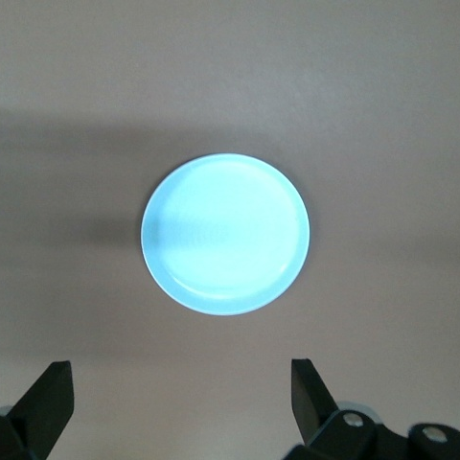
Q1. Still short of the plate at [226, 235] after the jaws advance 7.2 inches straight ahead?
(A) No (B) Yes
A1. (B)

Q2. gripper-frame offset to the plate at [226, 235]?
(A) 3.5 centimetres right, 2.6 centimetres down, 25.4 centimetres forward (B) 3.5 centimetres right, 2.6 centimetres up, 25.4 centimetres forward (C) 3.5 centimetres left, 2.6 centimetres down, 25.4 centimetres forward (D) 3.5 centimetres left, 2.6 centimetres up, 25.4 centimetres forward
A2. (B)

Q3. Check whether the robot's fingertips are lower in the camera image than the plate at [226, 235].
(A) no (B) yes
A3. (B)

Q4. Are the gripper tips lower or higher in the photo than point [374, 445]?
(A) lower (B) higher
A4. (B)

